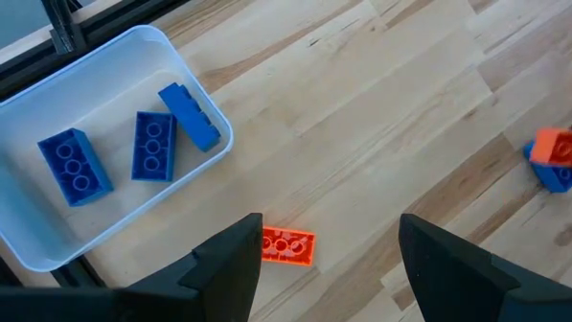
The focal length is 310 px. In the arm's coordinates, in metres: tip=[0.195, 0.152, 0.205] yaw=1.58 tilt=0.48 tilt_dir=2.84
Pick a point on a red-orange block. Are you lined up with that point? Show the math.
Red-orange block: at (565, 148)
Spot straight below the gripper: (287, 214)
Offset right in the picture ≈ 0.253 m
Offset up in the picture ≈ 0.062 m
Picture right, in the arm's axes = (cos(yaw), sin(yaw)) = (cos(1.58), sin(1.58)) = (-0.009, 1.000)
Picture up, in the arm's axes = (-sin(yaw), cos(yaw)) = (-1.000, -0.009)
Move = offset right × picture right + offset up × picture up = 0.253 × (-0.009, 1.000) + 0.062 × (-1.000, -0.009) = (-0.064, 0.252) m
Goal = tip + move = (0.195, 0.152) + (-0.064, 0.252) = (0.131, 0.404) m
Distance to move = √((-0.064)² + 0.252²) = 0.260 m
Lined up (within 0.02 m)? 0.260 ≥ 0.02, so no
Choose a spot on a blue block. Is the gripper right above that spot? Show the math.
Blue block: at (67, 149)
Spot straight below the gripper: (287, 214)
Offset right in the picture ≈ -0.201 m
Offset up in the picture ≈ 0.060 m
Picture right, in the arm's axes = (cos(yaw), sin(yaw)) = (cos(1.58), sin(1.58)) = (-0.009, 1.000)
Picture up, in the arm's axes = (-sin(yaw), cos(yaw)) = (-1.000, -0.009)
Move = offset right × picture right + offset up × picture up = -0.201 × (-0.009, 1.000) + 0.060 × (-1.000, -0.009) = (-0.058, -0.202) m
Goal = tip + move = (0.195, 0.152) + (-0.058, -0.202) = (0.137, -0.050) m
Distance to move = √((-0.058)² + (-0.202)²) = 0.210 m
Lined up (within 0.02 m)? 0.210 ≥ 0.02, so no
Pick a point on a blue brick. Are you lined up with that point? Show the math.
Blue brick: at (559, 177)
Spot straight below the gripper: (287, 214)
Offset right in the picture ≈ 0.316 m
Offset up in the picture ≈ 0.041 m
Picture right, in the arm's axes = (cos(yaw), sin(yaw)) = (cos(1.58), sin(1.58)) = (-0.009, 1.000)
Picture up, in the arm's axes = (-sin(yaw), cos(yaw)) = (-1.000, -0.009)
Move = offset right × picture right + offset up × picture up = 0.316 × (-0.009, 1.000) + 0.041 × (-1.000, -0.009) = (-0.044, 0.316) m
Goal = tip + move = (0.195, 0.152) + (-0.044, 0.316) = (0.151, 0.468) m
Distance to move = √((-0.044)² + 0.316²) = 0.319 m
Lined up (within 0.02 m)? 0.319 ≥ 0.02, so no
